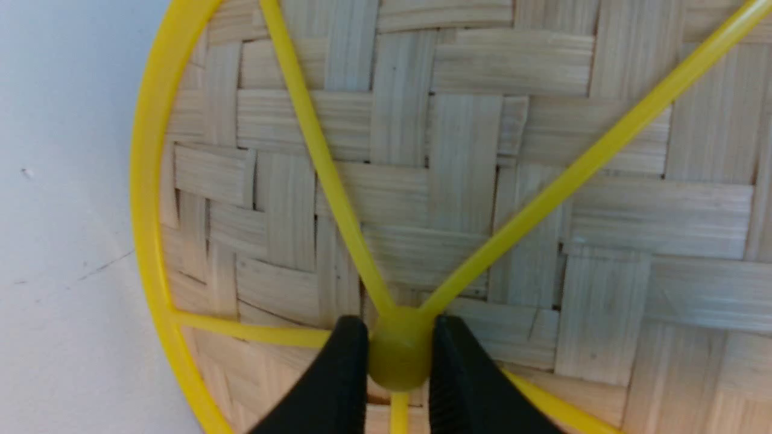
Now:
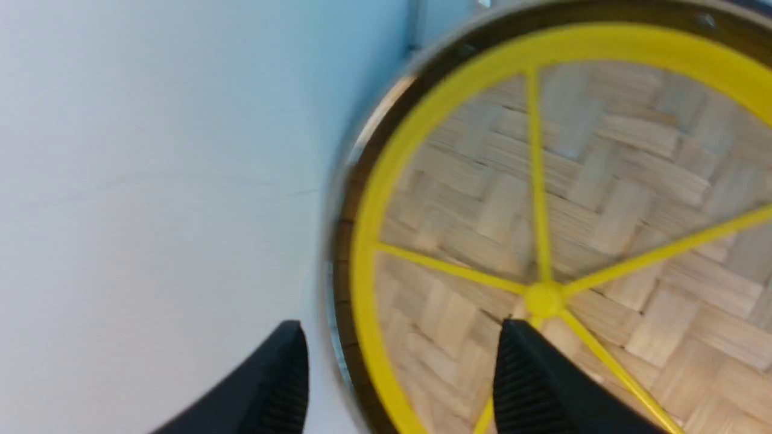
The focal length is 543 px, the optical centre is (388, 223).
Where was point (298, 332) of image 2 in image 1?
on the gripper
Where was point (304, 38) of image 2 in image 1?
out of view
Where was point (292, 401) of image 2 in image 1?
on the gripper
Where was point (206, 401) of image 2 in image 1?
on the gripper
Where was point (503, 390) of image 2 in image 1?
on the gripper
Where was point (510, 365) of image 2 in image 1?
on the gripper
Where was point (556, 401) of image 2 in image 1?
on the gripper
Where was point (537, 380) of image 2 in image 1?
on the gripper
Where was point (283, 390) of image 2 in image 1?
on the gripper
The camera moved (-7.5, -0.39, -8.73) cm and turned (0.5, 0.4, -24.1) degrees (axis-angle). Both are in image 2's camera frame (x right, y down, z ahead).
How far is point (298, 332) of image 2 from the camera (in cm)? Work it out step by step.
In image 1: it moves with the camera, so can't triangulate
Estimated depth ~ 10.8 cm
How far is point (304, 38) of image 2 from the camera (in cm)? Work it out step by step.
In image 1: out of view, so can't triangulate
Estimated depth ~ 25.2 cm
